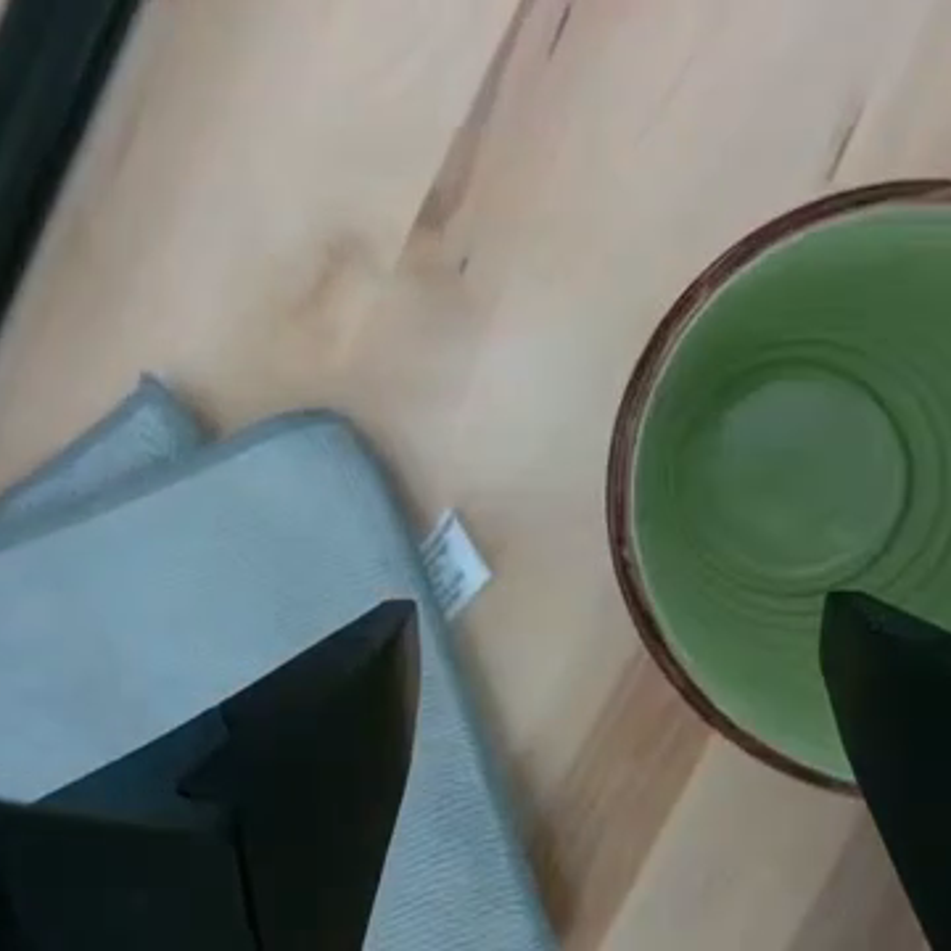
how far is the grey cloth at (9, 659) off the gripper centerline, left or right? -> 151 mm left, approximately.
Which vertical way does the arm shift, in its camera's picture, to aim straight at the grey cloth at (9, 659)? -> Down, in the camera frame.
